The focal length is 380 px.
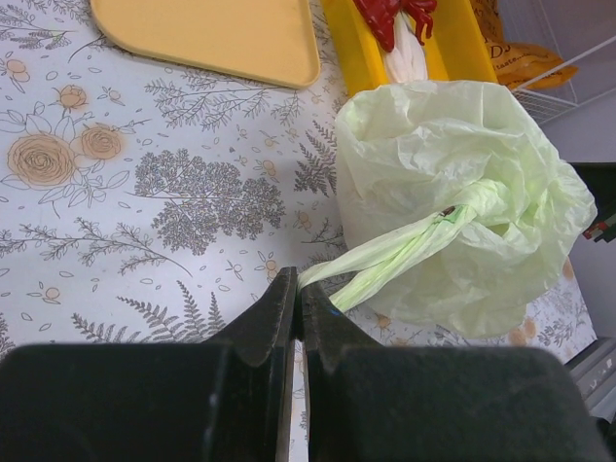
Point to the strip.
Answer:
[386, 254]

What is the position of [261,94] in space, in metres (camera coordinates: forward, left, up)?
(0.378, 0.046, 0.135)

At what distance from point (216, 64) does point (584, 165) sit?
35.8cm

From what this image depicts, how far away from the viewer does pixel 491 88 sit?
0.245 meters

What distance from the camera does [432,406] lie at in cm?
3.1

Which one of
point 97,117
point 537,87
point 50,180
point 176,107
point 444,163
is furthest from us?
point 537,87

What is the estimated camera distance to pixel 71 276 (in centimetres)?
25.0

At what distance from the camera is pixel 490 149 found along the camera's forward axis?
0.790ft

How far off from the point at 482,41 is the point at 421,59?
179 mm

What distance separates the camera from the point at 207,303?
0.971 feet

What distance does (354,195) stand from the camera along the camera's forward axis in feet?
0.897

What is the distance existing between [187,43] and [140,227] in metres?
0.177

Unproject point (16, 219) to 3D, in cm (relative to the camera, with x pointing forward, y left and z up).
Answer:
(24.1, 18.9, 0.8)

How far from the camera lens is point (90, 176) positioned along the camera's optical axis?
27.2 cm

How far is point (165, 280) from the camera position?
0.928 ft

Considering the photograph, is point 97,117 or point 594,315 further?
point 594,315

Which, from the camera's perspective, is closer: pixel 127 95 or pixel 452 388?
pixel 452 388

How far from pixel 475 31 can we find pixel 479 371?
623 mm
